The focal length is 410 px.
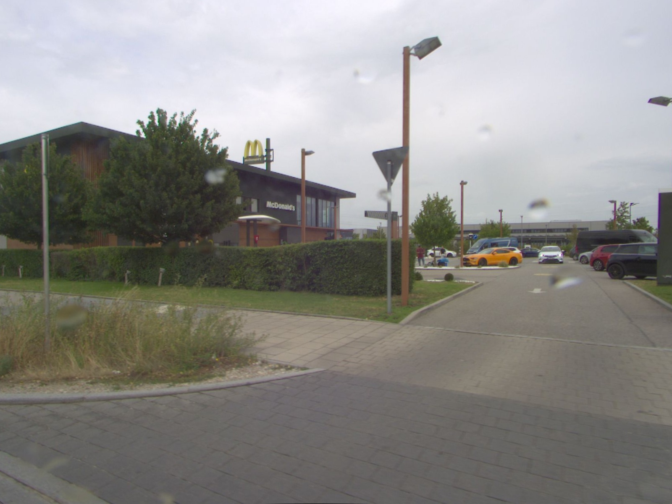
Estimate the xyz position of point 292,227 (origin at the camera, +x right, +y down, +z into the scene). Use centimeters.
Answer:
(-528, -286, 4995)

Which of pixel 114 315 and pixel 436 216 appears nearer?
pixel 114 315

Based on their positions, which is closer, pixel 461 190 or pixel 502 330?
pixel 502 330

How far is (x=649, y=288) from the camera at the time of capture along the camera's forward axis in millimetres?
12929

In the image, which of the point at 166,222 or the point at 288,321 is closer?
the point at 288,321

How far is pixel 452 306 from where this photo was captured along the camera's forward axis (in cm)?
995

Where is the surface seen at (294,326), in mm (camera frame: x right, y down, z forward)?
(-752, 1307, 7412)

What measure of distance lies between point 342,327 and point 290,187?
143 ft

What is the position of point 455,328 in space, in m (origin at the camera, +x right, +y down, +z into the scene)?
(2.10, 1.29, 7.38)

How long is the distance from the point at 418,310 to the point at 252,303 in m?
4.02

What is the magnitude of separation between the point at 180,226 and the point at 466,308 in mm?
10158

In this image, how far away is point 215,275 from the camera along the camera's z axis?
14275 millimetres

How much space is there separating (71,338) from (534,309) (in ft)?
29.7

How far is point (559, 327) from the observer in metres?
7.38

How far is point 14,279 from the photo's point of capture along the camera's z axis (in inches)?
703

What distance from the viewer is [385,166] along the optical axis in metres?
8.57

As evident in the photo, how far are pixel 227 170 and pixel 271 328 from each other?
11.1 m

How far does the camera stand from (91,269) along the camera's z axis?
17828 mm

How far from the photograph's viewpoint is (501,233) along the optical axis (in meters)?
54.0

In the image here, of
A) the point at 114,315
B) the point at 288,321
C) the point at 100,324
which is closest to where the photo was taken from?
the point at 100,324

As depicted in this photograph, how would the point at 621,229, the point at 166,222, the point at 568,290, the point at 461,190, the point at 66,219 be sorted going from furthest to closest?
the point at 621,229 → the point at 461,190 → the point at 66,219 → the point at 166,222 → the point at 568,290

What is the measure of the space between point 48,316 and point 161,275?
33.0ft

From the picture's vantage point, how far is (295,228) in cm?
4825
